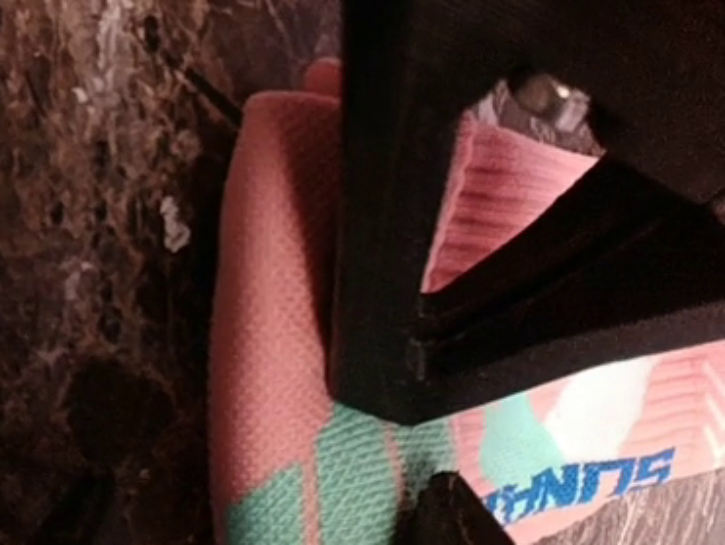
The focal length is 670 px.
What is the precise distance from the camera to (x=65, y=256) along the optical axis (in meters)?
0.082

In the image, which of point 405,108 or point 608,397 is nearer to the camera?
point 405,108

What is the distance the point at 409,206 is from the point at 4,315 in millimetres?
54

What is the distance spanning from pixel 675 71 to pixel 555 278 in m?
0.043

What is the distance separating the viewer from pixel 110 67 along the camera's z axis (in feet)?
0.267

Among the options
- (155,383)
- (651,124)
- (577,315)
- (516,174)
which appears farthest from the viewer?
(516,174)

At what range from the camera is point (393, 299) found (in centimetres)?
7.3

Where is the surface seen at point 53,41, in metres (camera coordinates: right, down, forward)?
(-0.039, -0.029, 0.075)

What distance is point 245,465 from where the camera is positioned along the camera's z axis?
3.26 inches

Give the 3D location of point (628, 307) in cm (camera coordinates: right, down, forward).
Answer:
(2.9, 0.4, 7.0)

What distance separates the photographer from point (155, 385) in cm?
9.5

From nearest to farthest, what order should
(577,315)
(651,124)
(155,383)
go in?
(651,124) < (577,315) < (155,383)

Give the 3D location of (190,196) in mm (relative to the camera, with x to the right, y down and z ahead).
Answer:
(-25, -11, 94)

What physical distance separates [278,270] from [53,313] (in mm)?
31

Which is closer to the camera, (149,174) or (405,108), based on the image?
(405,108)

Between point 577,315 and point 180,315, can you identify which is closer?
point 577,315

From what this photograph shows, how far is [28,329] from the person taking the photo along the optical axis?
7.9cm

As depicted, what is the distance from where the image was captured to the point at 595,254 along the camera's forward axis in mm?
77

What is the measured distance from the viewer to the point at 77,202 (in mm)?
82

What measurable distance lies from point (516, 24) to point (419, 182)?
0.019 metres

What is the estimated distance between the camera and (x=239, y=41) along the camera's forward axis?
3.75 inches

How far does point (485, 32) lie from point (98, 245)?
6.4cm
